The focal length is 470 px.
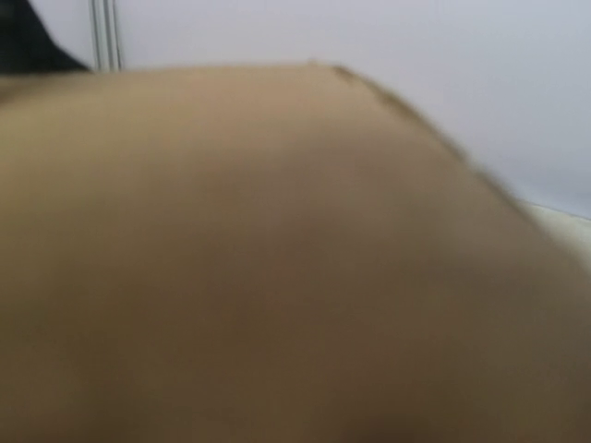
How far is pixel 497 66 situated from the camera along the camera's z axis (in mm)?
439

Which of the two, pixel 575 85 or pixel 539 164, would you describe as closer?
pixel 575 85

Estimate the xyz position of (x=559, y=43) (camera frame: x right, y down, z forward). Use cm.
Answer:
(25.6, -17.0, 39.7)

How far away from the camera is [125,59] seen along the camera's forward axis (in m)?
0.744

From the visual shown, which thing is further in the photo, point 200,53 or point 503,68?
point 200,53

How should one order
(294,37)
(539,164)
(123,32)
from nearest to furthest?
(539,164) < (294,37) < (123,32)

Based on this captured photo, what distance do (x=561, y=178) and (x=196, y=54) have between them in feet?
1.659

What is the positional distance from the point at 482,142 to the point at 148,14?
0.524 meters

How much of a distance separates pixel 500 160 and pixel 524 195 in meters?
0.047

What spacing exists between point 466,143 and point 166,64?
46.2cm

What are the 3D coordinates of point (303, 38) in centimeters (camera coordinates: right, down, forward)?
(1.5, -22.3, 54.9)

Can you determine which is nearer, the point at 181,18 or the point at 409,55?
the point at 409,55

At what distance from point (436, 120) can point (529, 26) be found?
14.0cm

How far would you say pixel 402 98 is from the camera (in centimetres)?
51.1

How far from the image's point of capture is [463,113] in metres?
0.479

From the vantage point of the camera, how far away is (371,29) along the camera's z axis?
0.498 m

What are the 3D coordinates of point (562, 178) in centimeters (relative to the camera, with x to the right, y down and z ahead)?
(28.1, -4.5, 44.5)

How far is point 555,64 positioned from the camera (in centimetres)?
40.6

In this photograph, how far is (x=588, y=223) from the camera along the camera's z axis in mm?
401

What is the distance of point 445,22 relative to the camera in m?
0.450

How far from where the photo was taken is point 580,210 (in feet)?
1.459

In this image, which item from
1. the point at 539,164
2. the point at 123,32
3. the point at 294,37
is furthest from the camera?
the point at 123,32

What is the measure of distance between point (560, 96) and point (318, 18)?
0.929ft
